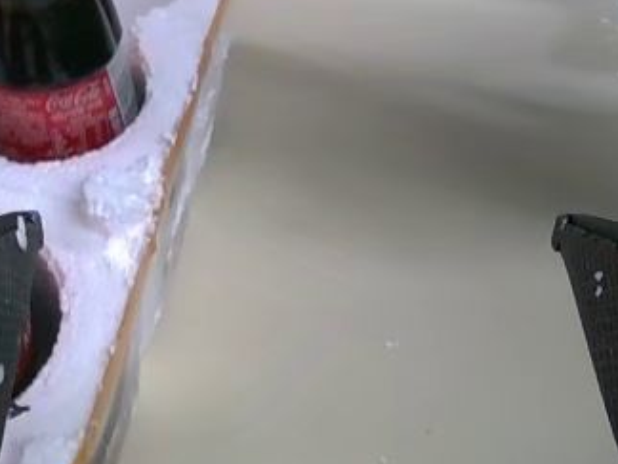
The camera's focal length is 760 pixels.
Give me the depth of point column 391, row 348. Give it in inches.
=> 12 inches
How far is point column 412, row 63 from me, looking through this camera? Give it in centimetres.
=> 41 centimetres
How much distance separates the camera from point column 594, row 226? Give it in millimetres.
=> 100 millimetres
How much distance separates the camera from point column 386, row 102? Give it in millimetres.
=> 383 millimetres
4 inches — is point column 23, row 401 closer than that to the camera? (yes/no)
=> no
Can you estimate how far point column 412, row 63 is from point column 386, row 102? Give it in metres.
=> 0.04 metres
